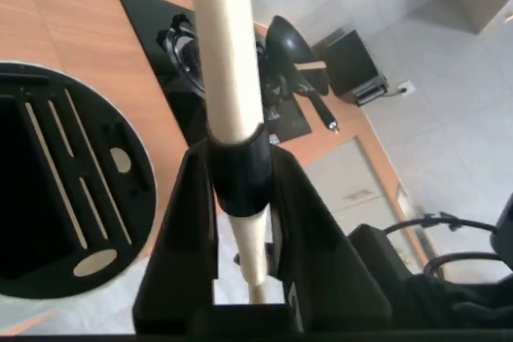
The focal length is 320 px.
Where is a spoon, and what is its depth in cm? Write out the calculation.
Position in the image: (95, 265)
Opposite edges: (73, 273), (116, 252)
Apparent span = √((116 − 73)² + (273 − 252)²) = 48 px
Actual span ≈ 2.5 cm
Depth = focal length × actual span ÷ apparent span = 320 × 2.5 ÷ 48 = 16.7 cm
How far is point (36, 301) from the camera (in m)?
0.137
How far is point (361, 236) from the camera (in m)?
0.190
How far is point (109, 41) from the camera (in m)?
0.534
